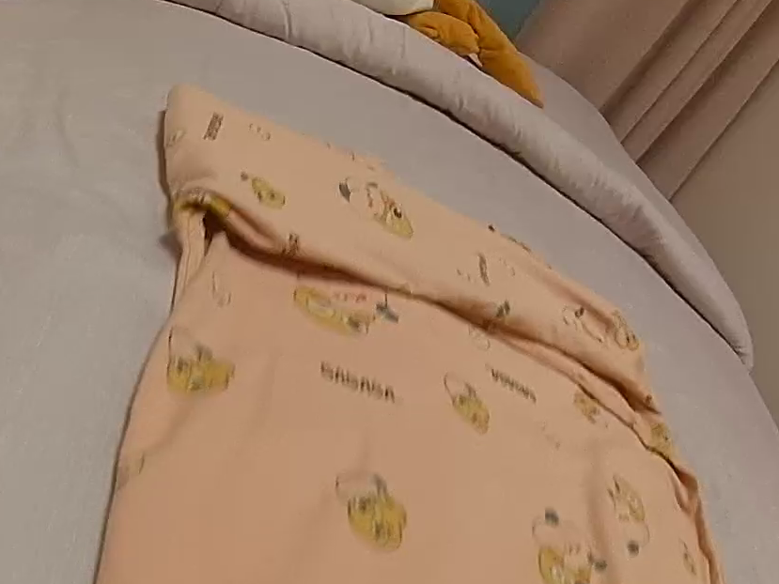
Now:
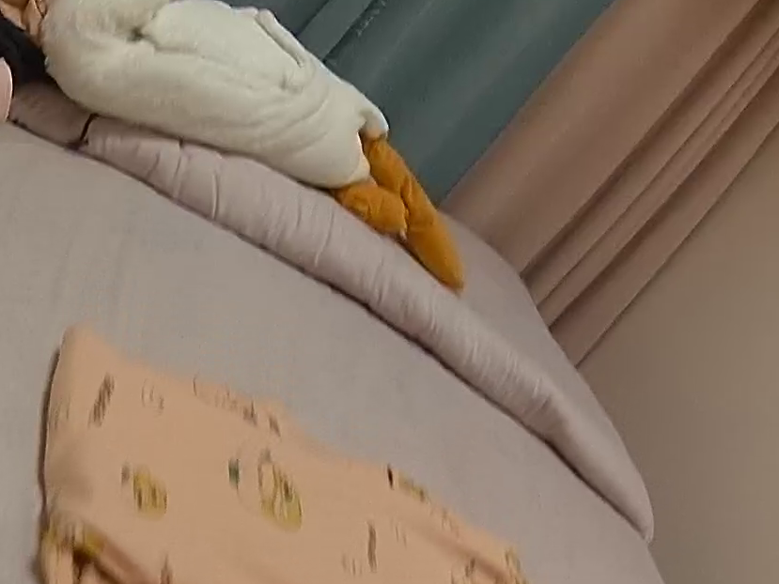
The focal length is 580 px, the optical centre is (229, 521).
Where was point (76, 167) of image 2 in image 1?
[146, 2]
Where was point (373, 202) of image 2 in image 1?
[441, 27]
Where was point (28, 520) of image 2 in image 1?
[156, 212]
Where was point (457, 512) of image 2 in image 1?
[560, 275]
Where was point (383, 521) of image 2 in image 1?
[492, 255]
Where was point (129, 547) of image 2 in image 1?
[255, 214]
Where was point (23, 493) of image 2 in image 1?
[147, 195]
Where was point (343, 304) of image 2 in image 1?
[425, 110]
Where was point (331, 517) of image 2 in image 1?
[441, 240]
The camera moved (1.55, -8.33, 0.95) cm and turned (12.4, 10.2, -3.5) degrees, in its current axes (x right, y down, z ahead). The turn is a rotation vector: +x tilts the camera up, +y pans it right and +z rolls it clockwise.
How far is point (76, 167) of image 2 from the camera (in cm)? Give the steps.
In image 1: (146, 2)
Lens distortion: too large to triangulate
Depth ≈ 49.0 cm
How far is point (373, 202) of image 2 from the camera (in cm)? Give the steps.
In image 1: (441, 27)
Lens distortion: too large to triangulate
Depth ≈ 71.6 cm
